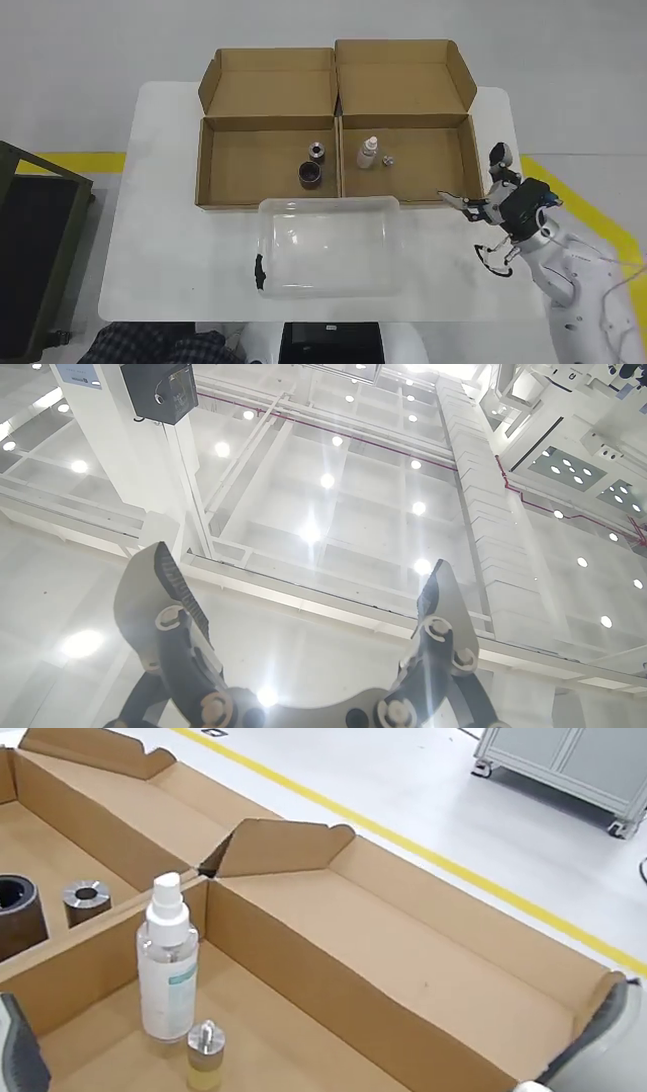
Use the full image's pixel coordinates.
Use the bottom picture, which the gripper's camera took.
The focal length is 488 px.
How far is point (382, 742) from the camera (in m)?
2.767
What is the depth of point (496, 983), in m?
0.444
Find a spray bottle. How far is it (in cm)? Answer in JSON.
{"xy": [166, 963], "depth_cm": 31.2}
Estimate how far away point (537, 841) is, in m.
2.145
